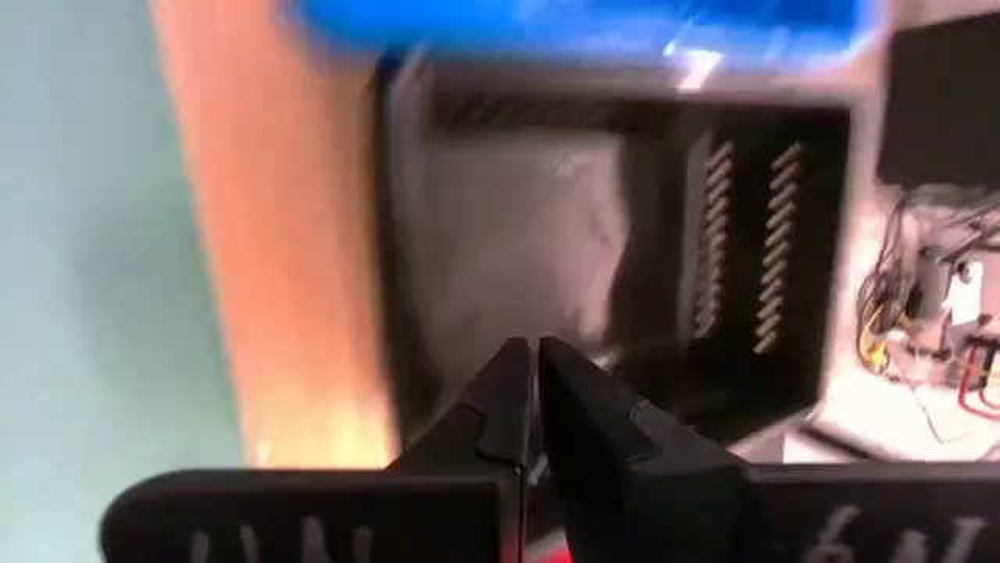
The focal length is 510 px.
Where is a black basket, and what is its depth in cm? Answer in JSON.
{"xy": [610, 210], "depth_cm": 19.5}
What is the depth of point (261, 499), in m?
0.035
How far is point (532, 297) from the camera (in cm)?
18.8
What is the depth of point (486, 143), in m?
0.167
